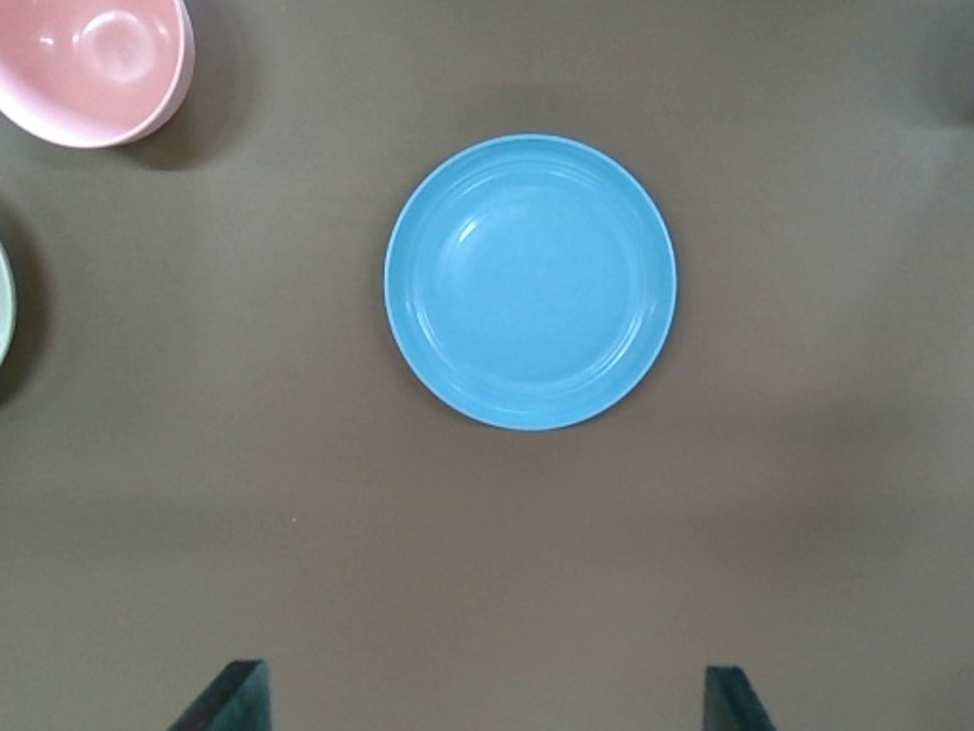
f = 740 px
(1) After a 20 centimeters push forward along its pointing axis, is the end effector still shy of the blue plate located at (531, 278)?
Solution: yep
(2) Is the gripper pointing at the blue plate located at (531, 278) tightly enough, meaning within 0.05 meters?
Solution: nope
